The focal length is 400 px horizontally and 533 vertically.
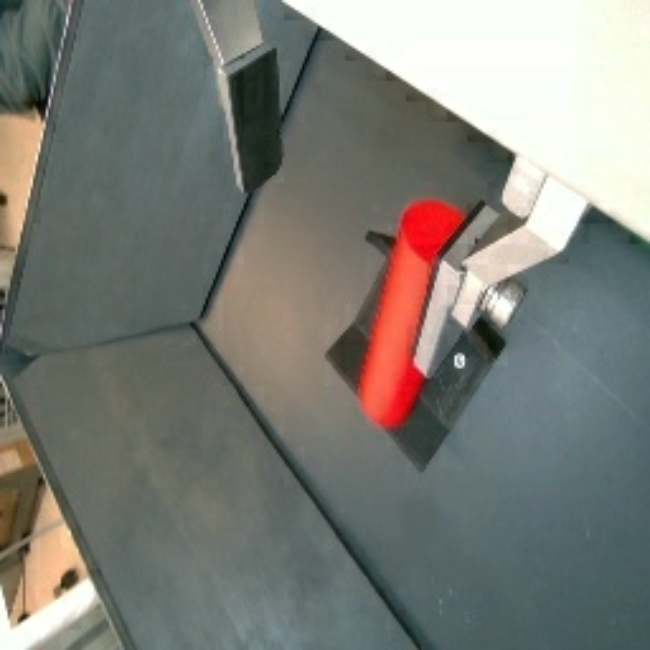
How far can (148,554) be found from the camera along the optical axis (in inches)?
16.30

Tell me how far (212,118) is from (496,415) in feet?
1.180

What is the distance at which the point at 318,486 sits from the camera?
0.442 m

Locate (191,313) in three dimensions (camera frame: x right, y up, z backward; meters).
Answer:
(-0.161, 0.011, -0.505)

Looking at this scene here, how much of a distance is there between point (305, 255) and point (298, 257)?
1.0 cm

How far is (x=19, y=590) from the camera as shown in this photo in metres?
1.874

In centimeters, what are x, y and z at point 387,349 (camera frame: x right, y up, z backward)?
(5.2, -1.4, -29.5)

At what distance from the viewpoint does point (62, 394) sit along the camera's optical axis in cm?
48.3

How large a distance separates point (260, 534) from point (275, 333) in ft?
0.541

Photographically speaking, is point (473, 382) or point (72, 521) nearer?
point (473, 382)

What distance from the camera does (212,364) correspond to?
0.497 metres

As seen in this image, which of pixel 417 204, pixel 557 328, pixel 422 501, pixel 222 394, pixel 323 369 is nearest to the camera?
pixel 417 204

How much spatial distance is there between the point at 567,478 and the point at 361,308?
0.206 metres

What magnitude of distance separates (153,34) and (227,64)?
326 millimetres

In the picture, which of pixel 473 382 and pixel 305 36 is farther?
pixel 305 36

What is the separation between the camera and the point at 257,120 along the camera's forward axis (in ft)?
0.474

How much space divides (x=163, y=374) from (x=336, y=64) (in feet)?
1.102

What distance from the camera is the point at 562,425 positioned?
1.051 feet

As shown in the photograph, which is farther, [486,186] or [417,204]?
[486,186]

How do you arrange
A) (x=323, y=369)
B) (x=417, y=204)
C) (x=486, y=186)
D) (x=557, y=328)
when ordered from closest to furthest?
(x=417, y=204) → (x=557, y=328) → (x=486, y=186) → (x=323, y=369)

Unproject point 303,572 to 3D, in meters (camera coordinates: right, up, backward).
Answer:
(-0.015, -0.192, -0.407)

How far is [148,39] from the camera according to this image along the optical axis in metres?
0.389

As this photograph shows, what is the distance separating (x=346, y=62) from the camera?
39.6 cm
